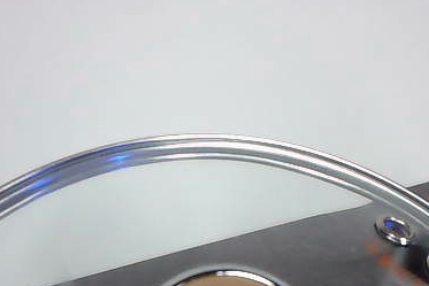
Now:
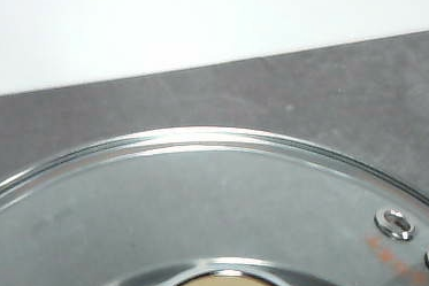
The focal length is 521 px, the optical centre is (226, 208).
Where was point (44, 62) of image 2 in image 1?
[178, 233]
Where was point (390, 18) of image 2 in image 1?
[427, 171]
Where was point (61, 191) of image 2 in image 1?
out of view
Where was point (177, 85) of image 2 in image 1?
[270, 238]
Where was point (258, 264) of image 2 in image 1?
out of view
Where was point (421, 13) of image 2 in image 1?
out of view
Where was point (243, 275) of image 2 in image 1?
moved
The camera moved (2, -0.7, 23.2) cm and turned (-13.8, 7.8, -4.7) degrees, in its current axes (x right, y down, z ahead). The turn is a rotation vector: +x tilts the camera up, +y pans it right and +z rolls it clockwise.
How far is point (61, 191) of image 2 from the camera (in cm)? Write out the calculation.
Match in image 1: out of view, so can't triangulate
Estimated depth ≈ 19.4 cm
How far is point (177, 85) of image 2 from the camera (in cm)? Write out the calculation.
Match in image 1: (270, 238)
Lens distortion: small
Corrected for the turn = (270, 238) rotated by (13.8, -7.8, 4.7) degrees = (201, 112)
Shift in y = 112 − 85 = 27 px
Pixels from centre = 112 − 208 = -96 px
Depth = (focal length × move down − pixels from centre × move ahead) / shift = (521 × (-0.7) − (-96) × 23.2) / 27 = (-364.7 − (-2227.2)) / 27 = 1862.5 / 27 = 69.0 cm
